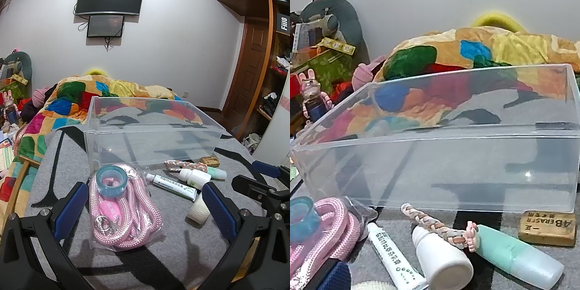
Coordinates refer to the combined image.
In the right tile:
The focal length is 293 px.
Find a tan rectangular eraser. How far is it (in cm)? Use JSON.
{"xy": [548, 229], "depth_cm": 19.4}
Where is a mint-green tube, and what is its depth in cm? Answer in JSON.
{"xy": [519, 257], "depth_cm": 17.5}
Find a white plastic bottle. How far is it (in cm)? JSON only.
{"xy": [441, 262], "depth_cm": 16.5}
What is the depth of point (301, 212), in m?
0.224
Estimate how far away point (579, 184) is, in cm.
23.8
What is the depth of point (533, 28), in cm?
153.4
